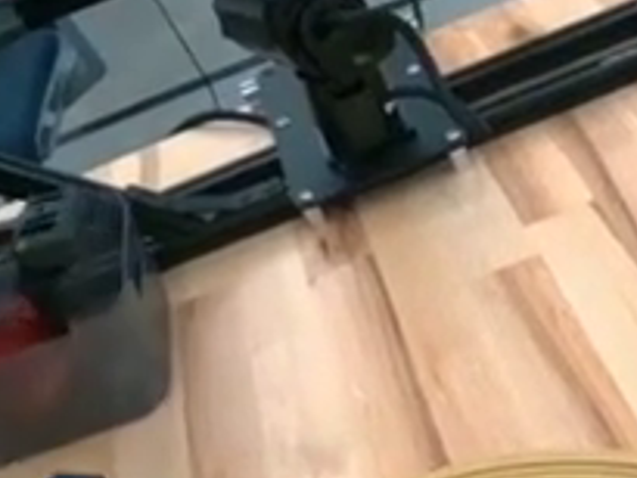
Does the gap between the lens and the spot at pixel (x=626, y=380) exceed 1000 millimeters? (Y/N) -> N
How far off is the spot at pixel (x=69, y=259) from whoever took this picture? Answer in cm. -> 55.7 centimeters
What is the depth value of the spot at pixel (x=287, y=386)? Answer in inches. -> 23.3 inches
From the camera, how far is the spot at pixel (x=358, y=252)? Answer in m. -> 0.667 meters
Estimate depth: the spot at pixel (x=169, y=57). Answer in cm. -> 310.4 centimeters
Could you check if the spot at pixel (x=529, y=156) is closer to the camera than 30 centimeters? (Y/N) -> N
